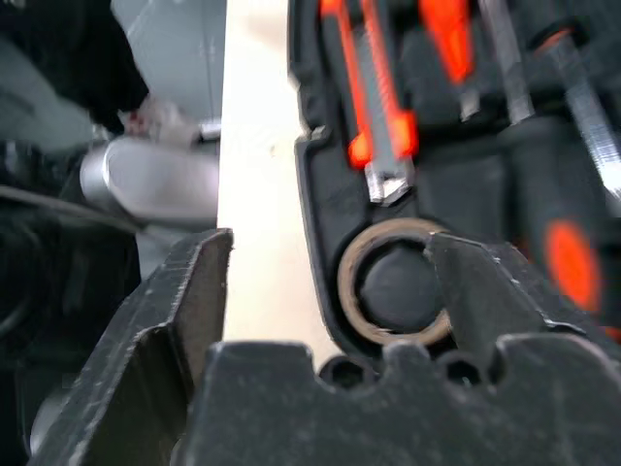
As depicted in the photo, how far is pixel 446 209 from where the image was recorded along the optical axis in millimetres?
159

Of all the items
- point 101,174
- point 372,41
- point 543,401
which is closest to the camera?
point 543,401

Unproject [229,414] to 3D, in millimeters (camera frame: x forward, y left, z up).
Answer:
(45, 9, -22)

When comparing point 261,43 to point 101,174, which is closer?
point 261,43

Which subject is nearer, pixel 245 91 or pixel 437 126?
pixel 437 126

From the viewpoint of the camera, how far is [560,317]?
61mm

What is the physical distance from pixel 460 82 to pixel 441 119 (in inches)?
0.77

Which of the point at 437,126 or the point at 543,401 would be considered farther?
the point at 437,126

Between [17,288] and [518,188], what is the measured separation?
1.085ft

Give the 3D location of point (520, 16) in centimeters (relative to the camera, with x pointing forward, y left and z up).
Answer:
(18.0, -10.1, 10.1)

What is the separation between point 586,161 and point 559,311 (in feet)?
0.40

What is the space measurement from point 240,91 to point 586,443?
233 mm

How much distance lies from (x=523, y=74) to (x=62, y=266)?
0.34 metres

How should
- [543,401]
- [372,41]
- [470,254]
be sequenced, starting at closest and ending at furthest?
[543,401]
[470,254]
[372,41]

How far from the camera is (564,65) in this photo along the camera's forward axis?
0.17 meters

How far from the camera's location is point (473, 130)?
0.573 ft

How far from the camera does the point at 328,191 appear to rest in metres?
0.17

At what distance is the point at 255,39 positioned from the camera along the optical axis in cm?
24.7

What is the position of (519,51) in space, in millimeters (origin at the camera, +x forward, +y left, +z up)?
(174, -97, 81)

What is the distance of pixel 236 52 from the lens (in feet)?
0.81

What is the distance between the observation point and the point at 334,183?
17.3 centimetres

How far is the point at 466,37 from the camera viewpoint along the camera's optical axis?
0.594 ft

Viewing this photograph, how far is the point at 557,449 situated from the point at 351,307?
0.11 meters
